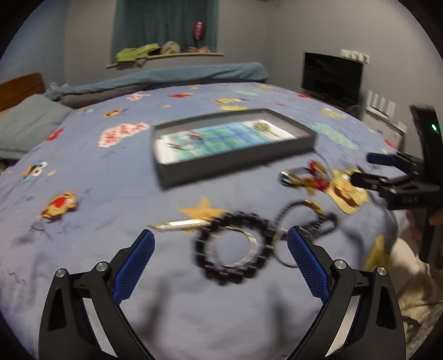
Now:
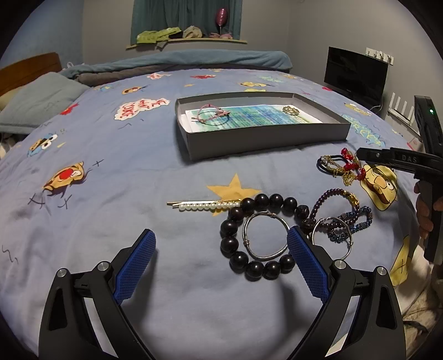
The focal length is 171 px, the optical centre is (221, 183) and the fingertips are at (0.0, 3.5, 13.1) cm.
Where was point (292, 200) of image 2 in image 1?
[254, 215]
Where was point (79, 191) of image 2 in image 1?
[75, 218]
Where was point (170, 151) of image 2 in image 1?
[149, 178]
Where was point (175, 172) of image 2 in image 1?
[154, 198]
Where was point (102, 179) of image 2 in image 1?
[93, 207]
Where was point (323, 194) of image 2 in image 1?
[284, 206]
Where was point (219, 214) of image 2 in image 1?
[192, 233]
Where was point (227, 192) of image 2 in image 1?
[197, 213]
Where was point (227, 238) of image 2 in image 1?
[198, 252]
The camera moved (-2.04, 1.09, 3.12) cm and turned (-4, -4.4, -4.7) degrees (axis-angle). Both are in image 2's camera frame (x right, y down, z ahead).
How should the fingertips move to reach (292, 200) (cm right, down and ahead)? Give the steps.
In image 1: (254, 215)
Lens distortion: too large to triangulate
Estimated depth ≈ 15.5 cm
Right of the camera ≈ 6.9 cm
Down from the camera ≈ 1.7 cm
Offset = (right, down, depth) − fingertips = (6.9, 1.7, 15.5) − (0.0, 3.5, 13.1) = (6.9, -1.8, 2.4) cm
Between the fingers? no
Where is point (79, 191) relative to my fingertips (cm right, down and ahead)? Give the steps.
In image 1: (75, 218)
Lens distortion: too large to triangulate
Estimated depth ≈ 14.7 cm
Right of the camera ≈ -16.4 cm
Down from the camera ≈ 0.9 cm
Offset = (right, down, depth) − fingertips = (-16.4, 0.9, 14.7) − (0.0, 3.5, 13.1) = (-16.4, -2.6, 1.6) cm
Between the fingers? no
